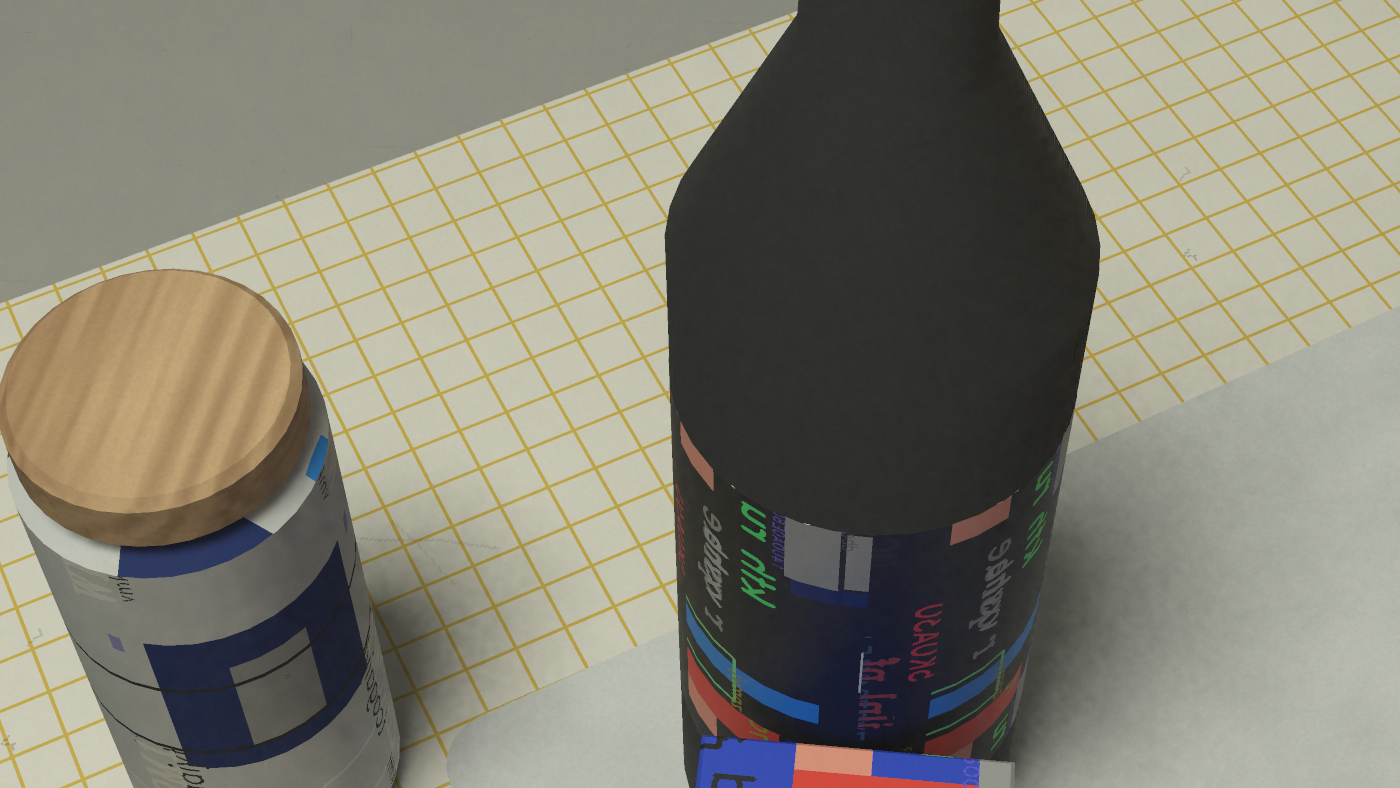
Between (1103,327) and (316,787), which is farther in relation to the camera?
(1103,327)

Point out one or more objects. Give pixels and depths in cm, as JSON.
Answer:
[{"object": "jar", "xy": [199, 536], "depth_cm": 45.9}]

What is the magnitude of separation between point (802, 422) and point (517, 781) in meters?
0.19

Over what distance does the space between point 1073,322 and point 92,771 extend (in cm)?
28.1

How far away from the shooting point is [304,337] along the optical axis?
662 millimetres

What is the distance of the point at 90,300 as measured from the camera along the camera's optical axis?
47.6cm

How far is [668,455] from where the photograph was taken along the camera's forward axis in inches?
25.13

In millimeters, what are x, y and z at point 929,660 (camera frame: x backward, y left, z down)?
(-484, -44, 51)

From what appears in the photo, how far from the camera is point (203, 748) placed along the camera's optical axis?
51.6 cm

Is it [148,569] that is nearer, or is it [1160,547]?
[148,569]

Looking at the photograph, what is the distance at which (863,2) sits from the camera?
37.2cm

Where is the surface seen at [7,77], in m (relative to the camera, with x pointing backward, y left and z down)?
(-1.985, 0.548, -0.250)

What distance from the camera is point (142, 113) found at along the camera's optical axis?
6.432ft

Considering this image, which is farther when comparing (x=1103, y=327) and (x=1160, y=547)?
(x=1103, y=327)

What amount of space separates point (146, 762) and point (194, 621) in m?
0.07

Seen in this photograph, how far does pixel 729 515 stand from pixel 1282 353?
24.6 cm

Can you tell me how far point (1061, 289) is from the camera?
420 millimetres

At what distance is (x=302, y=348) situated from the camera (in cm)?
66.0
